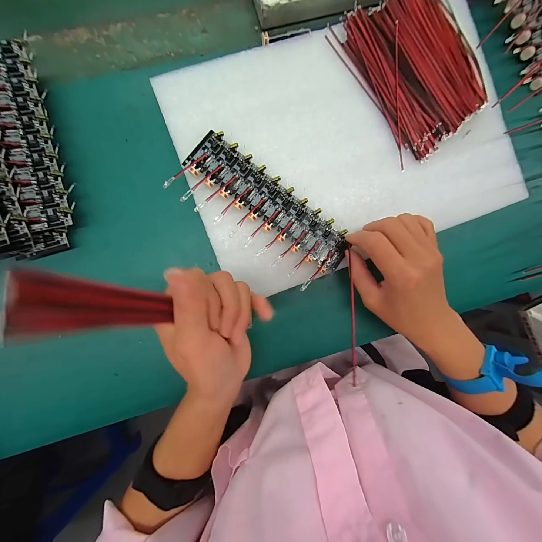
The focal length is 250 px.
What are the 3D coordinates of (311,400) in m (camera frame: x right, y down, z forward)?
(0.032, 0.101, 0.192)

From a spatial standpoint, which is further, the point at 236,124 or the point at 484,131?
the point at 484,131

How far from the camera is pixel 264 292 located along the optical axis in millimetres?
223

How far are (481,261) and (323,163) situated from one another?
0.644 ft

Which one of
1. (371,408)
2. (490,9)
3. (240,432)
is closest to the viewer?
(371,408)

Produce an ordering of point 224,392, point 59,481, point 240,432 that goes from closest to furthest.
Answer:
point 224,392 < point 240,432 < point 59,481

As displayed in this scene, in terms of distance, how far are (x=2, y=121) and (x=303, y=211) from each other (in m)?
0.26

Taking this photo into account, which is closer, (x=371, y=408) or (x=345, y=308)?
(x=371, y=408)

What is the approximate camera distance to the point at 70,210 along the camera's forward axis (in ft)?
0.67

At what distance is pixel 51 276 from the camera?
0.10 m

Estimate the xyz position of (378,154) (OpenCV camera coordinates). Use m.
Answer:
(0.102, -0.111, 0.235)

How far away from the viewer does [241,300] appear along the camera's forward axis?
0.17 metres

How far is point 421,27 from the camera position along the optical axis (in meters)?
0.23

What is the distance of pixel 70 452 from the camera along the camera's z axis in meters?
0.80

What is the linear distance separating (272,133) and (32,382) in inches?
12.65

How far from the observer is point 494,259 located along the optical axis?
0.26 m

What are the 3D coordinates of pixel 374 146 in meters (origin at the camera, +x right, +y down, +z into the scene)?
(0.099, -0.118, 0.234)

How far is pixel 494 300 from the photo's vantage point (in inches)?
10.25

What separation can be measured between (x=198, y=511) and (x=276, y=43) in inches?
16.42

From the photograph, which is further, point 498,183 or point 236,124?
point 498,183

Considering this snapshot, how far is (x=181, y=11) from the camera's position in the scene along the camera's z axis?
0.767 feet

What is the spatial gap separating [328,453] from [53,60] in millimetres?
388

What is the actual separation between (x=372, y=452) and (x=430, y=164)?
25.6cm
